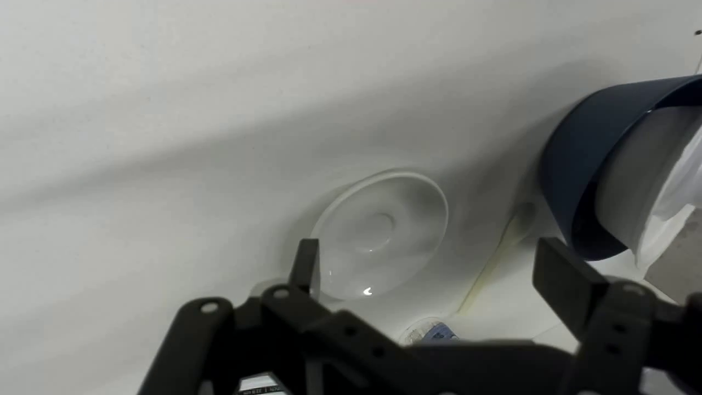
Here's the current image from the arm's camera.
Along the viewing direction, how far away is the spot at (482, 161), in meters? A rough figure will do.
about 0.34 meters
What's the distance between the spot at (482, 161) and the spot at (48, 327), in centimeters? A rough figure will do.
about 33 centimeters
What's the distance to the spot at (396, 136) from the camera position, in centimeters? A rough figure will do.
about 29 centimeters
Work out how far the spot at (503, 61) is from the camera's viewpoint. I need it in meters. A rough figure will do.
about 0.29 meters
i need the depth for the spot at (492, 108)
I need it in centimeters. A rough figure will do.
about 31 centimeters
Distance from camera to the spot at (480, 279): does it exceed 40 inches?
no
